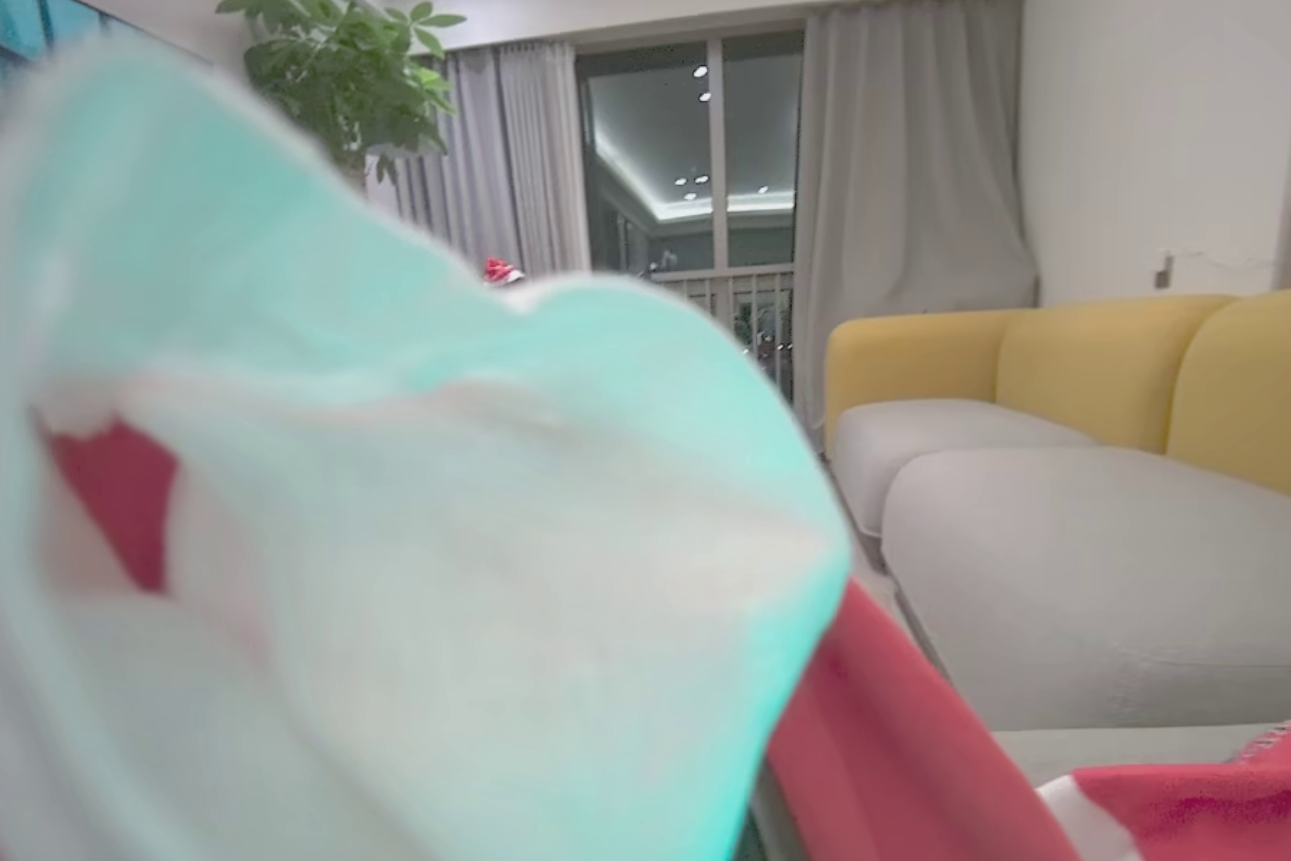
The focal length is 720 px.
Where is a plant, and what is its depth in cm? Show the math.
Pixel: (335, 67)
Edges: (248, 72), (447, 96)
Size in pixels = √((447 − 248)² + (96 − 72)²) = 200 px
Real size ≈ 68.2 cm
Depth = focal length × real size ÷ size in pixels = 720 × 68.2 ÷ 200 = 245.5 cm
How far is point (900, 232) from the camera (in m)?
3.41
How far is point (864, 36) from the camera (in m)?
3.39
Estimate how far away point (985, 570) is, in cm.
101.8
